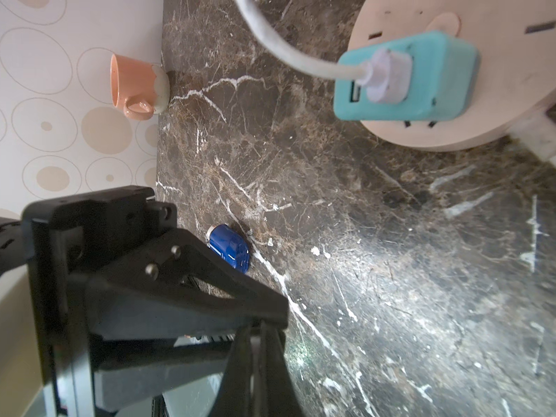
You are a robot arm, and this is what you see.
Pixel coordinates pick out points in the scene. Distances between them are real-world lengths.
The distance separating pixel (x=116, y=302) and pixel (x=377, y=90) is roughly 4.5in.
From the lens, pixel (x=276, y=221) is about 10.1in away.
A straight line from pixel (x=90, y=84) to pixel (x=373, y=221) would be 24.3in long.
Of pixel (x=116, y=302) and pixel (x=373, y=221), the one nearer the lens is pixel (x=116, y=302).
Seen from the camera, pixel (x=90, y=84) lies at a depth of 18.5in.
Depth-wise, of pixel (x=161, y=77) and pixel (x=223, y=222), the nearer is pixel (x=223, y=222).
